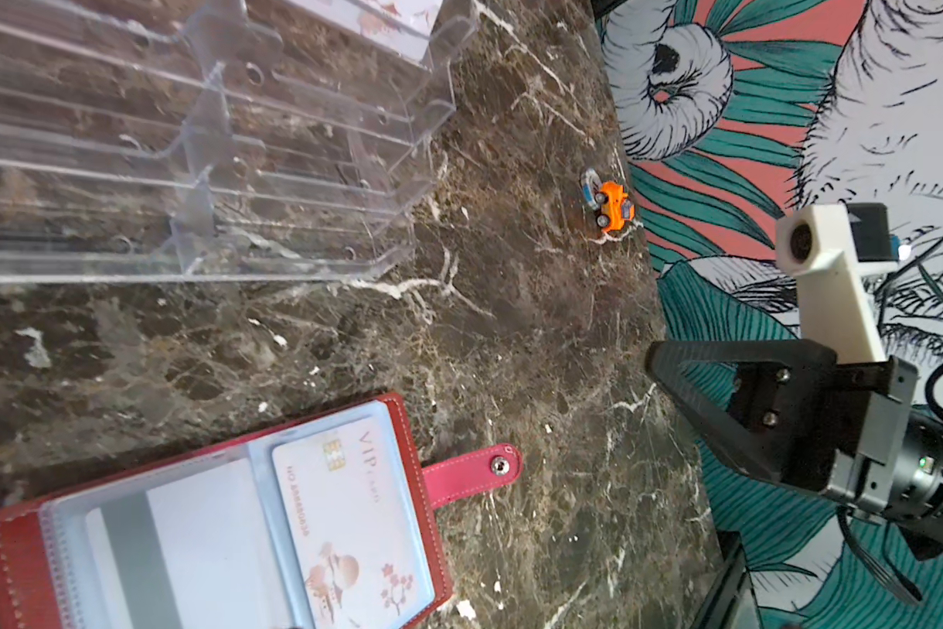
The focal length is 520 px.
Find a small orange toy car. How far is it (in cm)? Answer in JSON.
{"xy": [606, 196], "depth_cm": 52.7}
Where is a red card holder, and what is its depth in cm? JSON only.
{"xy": [28, 602], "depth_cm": 14.5}
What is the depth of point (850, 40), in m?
0.599
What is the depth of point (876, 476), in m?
0.223
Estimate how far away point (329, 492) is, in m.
0.224
